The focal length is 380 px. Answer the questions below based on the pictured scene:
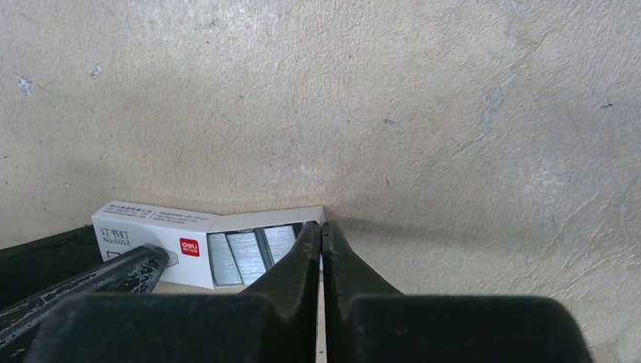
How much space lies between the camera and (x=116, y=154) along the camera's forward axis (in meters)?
0.164

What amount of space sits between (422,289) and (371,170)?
0.059 metres

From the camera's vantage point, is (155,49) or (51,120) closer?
(155,49)

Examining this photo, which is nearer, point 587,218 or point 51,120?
point 587,218

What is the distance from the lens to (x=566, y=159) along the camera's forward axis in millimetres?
128

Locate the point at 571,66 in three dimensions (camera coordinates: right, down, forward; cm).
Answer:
(7.9, -3.6, 11.7)

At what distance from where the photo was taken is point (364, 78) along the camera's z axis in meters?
0.131

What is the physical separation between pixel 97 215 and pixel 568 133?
0.616ft

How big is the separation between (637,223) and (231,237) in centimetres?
15.3

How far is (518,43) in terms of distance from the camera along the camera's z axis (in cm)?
11.7

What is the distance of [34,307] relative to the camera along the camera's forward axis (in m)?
0.122

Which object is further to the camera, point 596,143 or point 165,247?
point 165,247

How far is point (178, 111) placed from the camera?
15.0 centimetres

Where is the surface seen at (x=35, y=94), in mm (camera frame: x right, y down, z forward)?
(-121, -37, 160)

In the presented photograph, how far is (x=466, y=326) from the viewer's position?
32mm

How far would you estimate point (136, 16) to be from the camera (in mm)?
138

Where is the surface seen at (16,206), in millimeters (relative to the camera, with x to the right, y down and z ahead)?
(-153, 13, 189)

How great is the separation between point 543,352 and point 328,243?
0.281 feet

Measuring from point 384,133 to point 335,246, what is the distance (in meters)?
0.049

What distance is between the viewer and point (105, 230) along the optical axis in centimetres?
16.3

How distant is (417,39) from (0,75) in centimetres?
17.1
